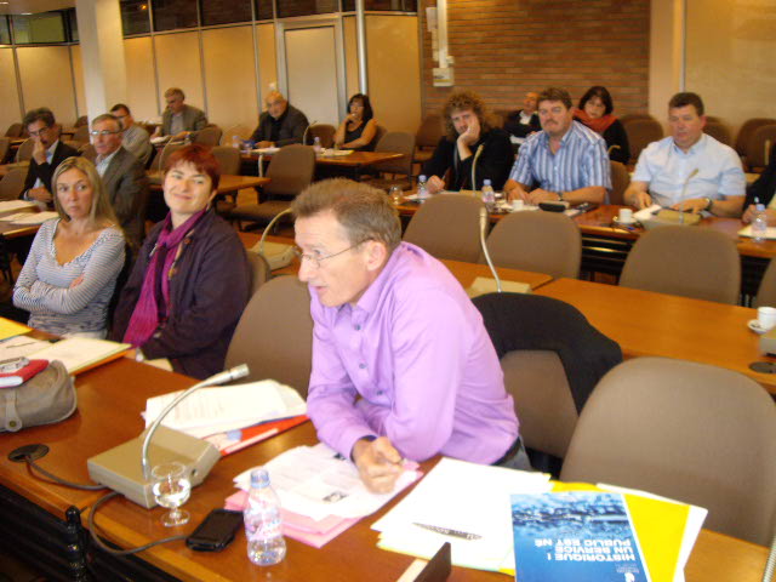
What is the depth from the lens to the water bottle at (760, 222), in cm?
369.7
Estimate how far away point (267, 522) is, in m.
1.30
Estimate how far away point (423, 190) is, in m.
4.93
